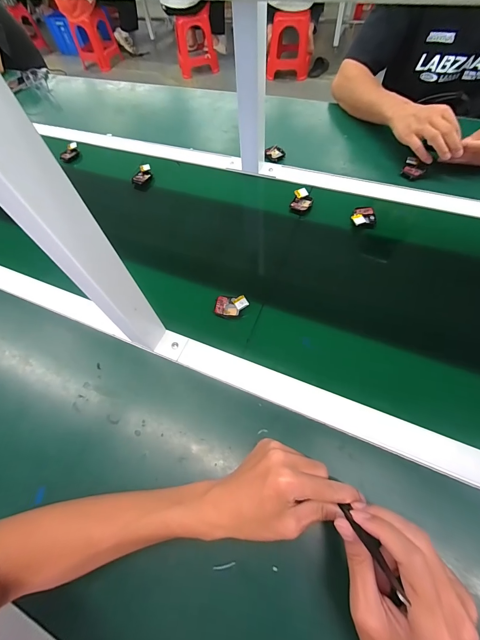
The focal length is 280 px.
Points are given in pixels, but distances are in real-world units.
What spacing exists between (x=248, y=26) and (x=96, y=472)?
65.2 cm

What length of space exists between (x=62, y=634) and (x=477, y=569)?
41.4cm

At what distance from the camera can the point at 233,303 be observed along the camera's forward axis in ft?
1.48

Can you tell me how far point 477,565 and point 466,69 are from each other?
95.9 centimetres

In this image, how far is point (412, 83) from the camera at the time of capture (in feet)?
2.31

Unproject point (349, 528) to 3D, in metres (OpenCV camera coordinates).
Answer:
(0.096, 0.184, 0.264)

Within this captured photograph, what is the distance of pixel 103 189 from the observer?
588 mm

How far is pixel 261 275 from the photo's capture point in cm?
92.0

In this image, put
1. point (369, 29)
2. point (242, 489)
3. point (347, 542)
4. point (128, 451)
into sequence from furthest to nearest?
1. point (369, 29)
2. point (128, 451)
3. point (242, 489)
4. point (347, 542)

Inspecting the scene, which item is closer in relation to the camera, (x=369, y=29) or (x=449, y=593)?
(x=449, y=593)

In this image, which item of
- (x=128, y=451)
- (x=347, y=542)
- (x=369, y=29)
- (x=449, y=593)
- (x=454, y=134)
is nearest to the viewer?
(x=449, y=593)

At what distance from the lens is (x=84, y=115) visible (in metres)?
0.82

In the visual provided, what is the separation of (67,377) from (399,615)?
0.44m

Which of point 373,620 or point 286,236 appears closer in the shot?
point 373,620

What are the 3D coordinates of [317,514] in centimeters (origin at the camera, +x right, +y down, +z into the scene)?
(7.6, 19.2, 29.3)

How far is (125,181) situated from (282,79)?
2398mm

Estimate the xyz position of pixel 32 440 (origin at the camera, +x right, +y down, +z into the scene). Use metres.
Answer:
(-0.279, 0.160, 0.377)

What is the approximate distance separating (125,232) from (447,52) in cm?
86.3

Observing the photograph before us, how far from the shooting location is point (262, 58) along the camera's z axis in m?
0.44

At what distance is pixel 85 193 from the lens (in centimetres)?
56.7

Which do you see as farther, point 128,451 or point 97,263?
point 128,451

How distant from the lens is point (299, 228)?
0.85m

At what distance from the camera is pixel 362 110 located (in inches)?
24.94
